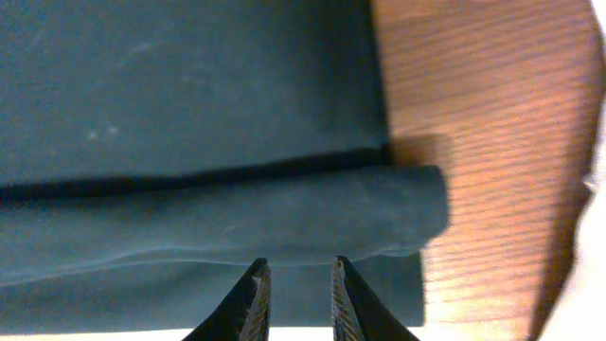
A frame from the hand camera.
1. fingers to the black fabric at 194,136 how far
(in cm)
9.0
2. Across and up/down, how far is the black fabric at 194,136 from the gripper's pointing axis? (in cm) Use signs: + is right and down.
[-5.2, -2.3]
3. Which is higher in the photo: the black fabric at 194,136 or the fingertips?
the black fabric at 194,136
